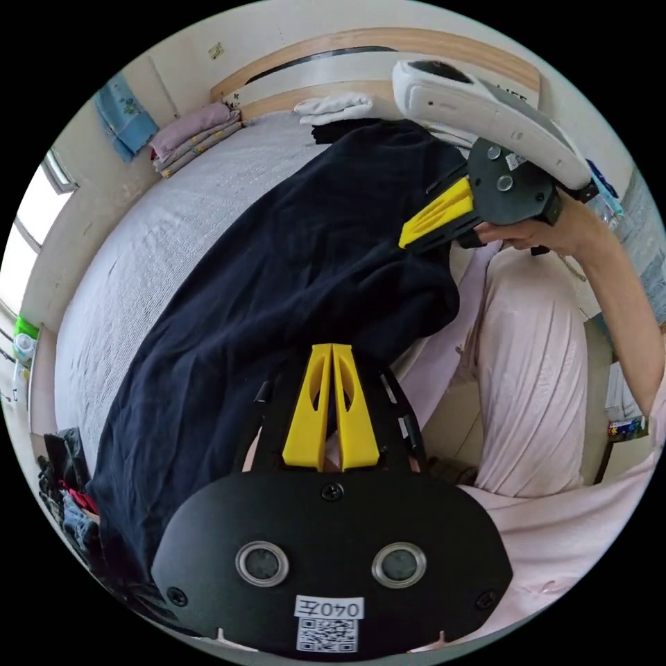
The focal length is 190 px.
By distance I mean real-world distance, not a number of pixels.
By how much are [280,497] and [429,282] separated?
19.9 cm

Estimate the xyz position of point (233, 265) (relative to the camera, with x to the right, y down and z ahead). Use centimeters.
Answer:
(-13.4, -9.6, 22.3)

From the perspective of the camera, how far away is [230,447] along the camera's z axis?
150 mm

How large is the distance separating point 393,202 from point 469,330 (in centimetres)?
20.1

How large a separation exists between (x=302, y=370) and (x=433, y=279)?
0.513 ft

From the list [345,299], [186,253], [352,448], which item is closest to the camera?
[352,448]

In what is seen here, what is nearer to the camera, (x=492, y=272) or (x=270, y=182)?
(x=492, y=272)

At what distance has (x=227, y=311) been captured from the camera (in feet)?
0.663

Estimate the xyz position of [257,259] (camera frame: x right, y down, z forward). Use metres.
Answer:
(-0.098, -0.099, 0.219)

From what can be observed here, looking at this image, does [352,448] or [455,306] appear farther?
[455,306]

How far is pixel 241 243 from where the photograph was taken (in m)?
0.234

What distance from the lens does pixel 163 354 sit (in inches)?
7.89

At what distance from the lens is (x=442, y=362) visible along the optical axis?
20.4 centimetres

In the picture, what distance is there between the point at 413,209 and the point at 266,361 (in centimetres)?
26.3

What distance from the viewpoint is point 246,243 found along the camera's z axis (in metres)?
0.232

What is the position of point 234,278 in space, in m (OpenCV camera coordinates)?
(-0.125, -0.075, 0.216)

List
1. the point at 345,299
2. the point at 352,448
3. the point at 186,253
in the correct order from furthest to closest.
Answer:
the point at 186,253 > the point at 345,299 > the point at 352,448

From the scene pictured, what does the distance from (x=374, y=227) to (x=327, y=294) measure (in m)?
0.121

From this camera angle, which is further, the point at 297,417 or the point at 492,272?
the point at 492,272

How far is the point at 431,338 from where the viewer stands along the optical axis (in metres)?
0.209

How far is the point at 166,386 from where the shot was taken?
187mm

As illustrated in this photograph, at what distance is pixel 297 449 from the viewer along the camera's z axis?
0.206ft

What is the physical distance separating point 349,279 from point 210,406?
19.0 cm
